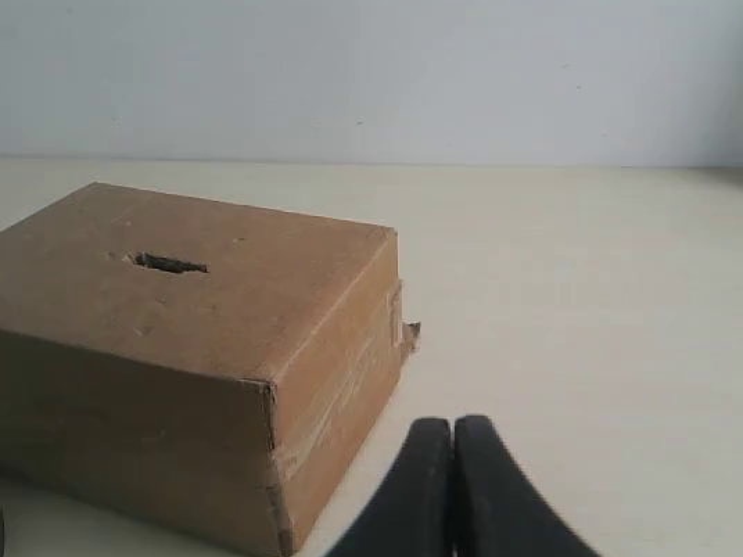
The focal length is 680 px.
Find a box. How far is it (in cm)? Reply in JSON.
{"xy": [182, 374], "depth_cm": 26.4}
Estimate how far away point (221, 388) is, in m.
0.261
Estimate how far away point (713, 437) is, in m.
0.376
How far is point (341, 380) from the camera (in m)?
0.321
